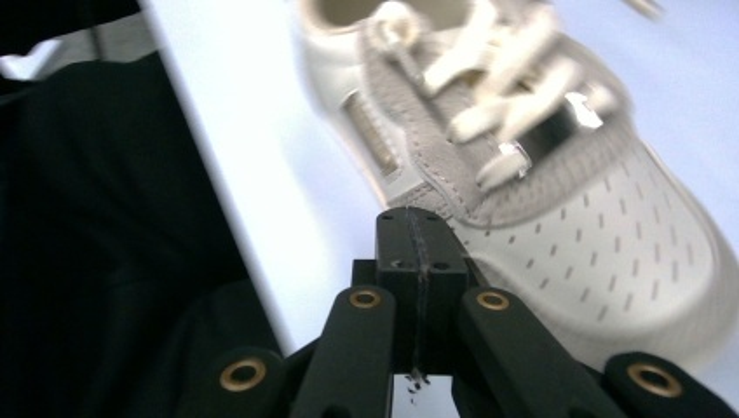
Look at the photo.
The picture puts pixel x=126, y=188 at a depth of 27.5 cm.
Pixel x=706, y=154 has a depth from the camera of 13.3 cm.
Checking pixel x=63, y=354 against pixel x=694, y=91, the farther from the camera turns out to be pixel x=63, y=354.
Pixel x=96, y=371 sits 21.3 cm from the camera.
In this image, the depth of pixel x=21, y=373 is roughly 19.9 cm.
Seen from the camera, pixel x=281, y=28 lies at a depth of 19.7 cm.
